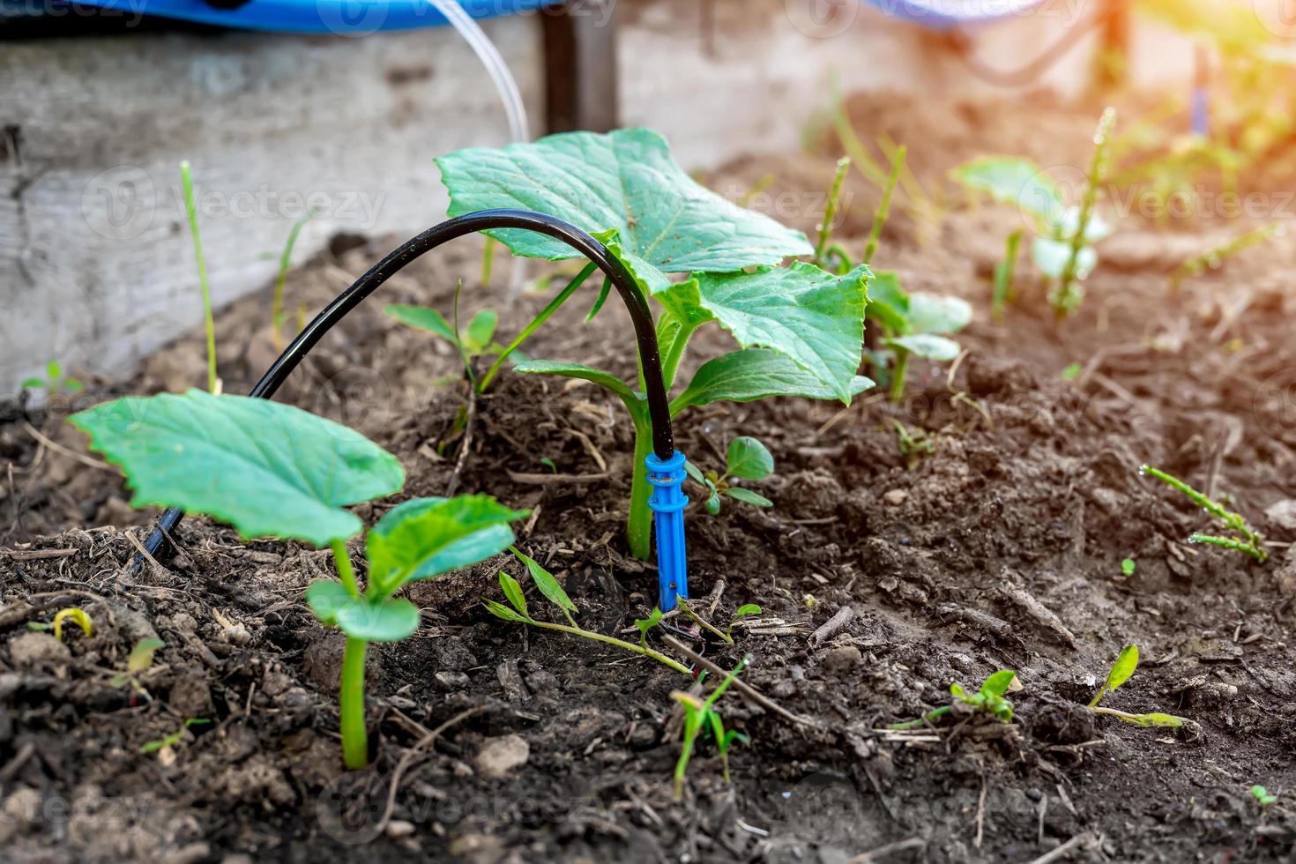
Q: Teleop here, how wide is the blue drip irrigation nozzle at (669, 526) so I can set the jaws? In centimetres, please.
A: 1.2 centimetres
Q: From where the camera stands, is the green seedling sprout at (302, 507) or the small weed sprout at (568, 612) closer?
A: the green seedling sprout
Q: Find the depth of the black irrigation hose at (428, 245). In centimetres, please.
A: 65.0 centimetres
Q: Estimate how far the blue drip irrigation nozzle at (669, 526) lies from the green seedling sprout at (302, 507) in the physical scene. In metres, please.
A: 0.175 metres
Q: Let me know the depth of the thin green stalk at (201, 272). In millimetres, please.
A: 818 millimetres
